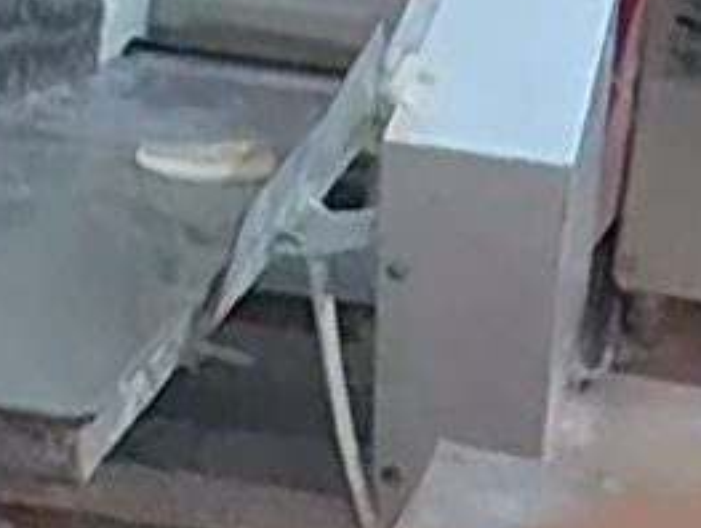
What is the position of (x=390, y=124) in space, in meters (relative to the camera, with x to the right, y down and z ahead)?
(0.027, -0.096, 1.239)

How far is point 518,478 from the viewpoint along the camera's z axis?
108.7 cm

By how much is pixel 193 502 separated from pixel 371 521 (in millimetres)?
221

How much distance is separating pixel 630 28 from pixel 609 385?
0.495 metres

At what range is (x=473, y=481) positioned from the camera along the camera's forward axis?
1071 millimetres

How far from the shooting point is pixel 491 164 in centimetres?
119.5

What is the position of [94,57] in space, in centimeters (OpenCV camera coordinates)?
(-19.5, -15.8, 139.7)

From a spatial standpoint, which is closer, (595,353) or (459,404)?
(459,404)

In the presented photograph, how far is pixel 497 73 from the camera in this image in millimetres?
1361

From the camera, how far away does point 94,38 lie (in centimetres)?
140.0

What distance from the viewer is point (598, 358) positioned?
2.538 m

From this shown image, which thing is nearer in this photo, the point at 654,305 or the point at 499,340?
the point at 499,340

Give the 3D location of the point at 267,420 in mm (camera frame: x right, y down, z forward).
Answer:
(-75, 143, 1671)

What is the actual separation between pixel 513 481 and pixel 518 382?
8.99 inches

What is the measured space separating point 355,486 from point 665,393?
4.194ft

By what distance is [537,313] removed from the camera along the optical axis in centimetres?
127.6

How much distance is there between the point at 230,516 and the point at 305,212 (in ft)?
1.848

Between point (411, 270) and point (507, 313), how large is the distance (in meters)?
0.076

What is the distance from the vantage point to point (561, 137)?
4.066 feet

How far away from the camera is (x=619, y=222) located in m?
2.445

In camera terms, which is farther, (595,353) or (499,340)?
(595,353)
